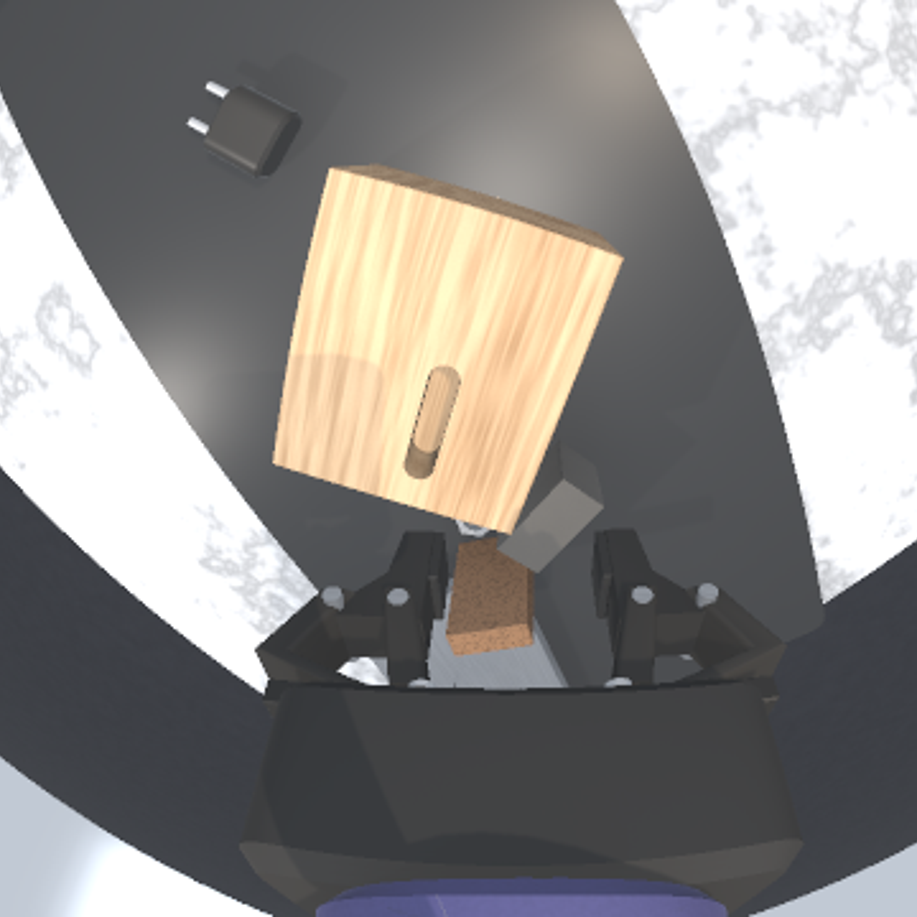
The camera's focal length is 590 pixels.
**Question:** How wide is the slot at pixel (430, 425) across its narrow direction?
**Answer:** 12 millimetres.

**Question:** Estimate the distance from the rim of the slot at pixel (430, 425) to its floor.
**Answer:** 23 millimetres.

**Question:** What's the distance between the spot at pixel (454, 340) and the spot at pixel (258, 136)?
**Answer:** 129 millimetres.

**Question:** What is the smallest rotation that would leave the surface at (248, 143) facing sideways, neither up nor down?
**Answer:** 89°.

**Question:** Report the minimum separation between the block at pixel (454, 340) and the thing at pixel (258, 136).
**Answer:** 42 millimetres.

